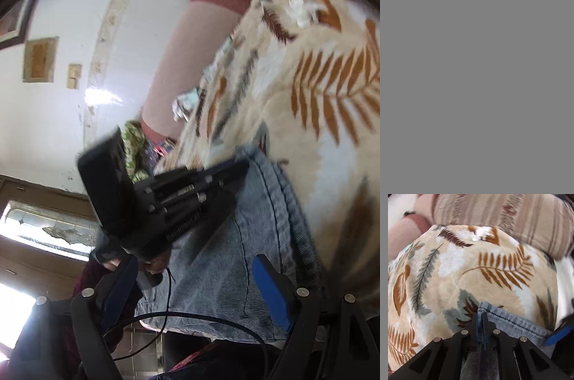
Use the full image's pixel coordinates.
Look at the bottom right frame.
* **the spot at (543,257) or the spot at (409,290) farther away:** spot at (543,257)
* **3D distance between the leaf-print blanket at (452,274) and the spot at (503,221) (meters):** 0.259
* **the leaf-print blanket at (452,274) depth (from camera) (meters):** 0.194
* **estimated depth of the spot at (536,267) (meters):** 0.193
